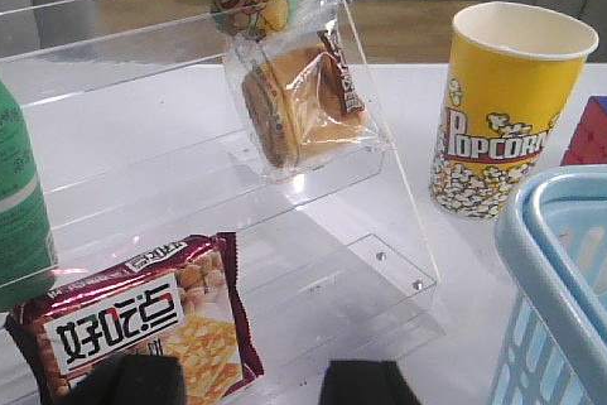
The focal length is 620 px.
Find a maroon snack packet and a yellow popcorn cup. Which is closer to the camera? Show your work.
Maroon snack packet: pixel (170, 303), depth ~ 37.8 cm
Yellow popcorn cup: pixel (518, 54), depth ~ 49.8 cm
Comparison: 37.8 < 49.8
Closer: maroon snack packet
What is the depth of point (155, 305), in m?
0.373
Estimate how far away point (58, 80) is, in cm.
38.6
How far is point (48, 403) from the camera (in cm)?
36.5
